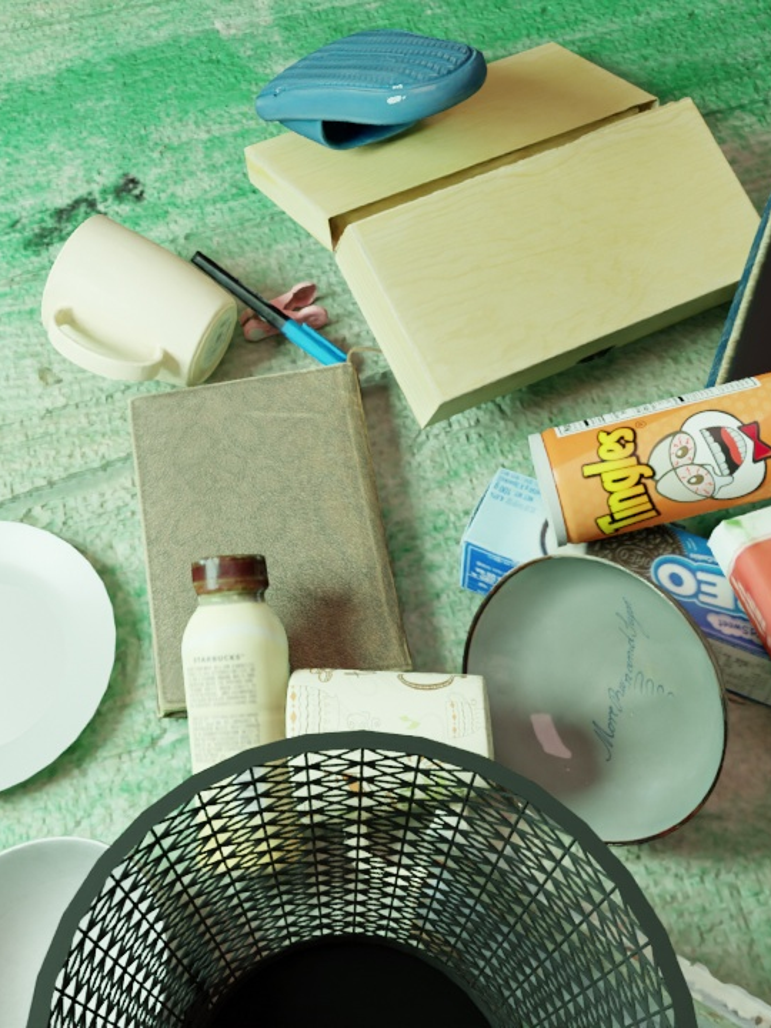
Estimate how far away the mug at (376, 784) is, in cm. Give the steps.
Edges: (286, 736), (491, 736)
Physical span ≈ 10.5 cm
Span in pixels = 491 - 286 = 205 px
Focal length ≈ 1310 px
Distance from the camera = focal length · physical span / span in pixels = 1310 · 10.5 / 205 = 67.1 cm
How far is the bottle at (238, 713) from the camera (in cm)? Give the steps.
Edges: (230, 556), (246, 868)
Physical span ≈ 16.3 cm
Span in pixels = √((246 - 230)² + (868 - 556)²) = 312 px
Distance from the camera = focal length · physical span / span in pixels = 1310 · 16.3 / 312 = 68.4 cm
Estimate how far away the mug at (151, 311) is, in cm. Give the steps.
Edges: (50, 269), (220, 360)
Physical span ≈ 12.1 cm
Span in pixels = √((220 - 50)² + (360 - 269)²) = 193 px
Distance from the camera = focal length · physical span / span in pixels = 1310 · 12.1 / 193 = 82.1 cm
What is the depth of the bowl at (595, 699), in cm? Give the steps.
Edges: (602, 559), (602, 841)
Physical span ≈ 14.5 cm
Span in pixels = 841 - 559 = 282 px
Distance from the camera = focal length · physical span / span in pixels = 1310 · 14.5 / 282 = 67.4 cm
